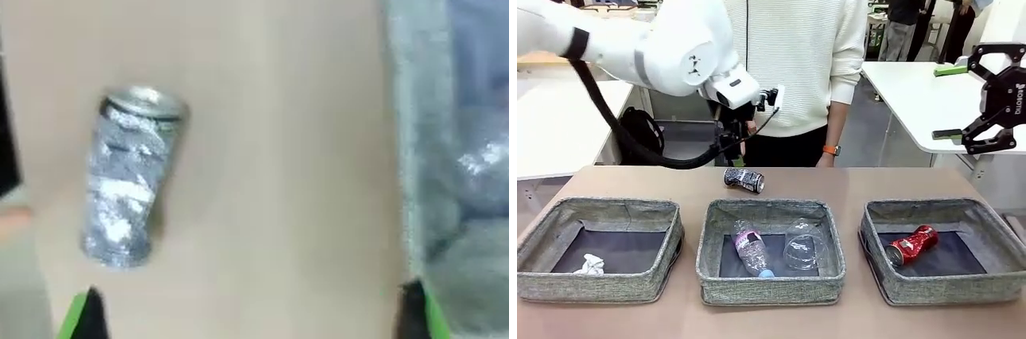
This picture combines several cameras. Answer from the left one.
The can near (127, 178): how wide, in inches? 1.9 inches
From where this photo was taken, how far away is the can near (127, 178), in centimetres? 31.6 centimetres
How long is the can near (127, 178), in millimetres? 119 millimetres
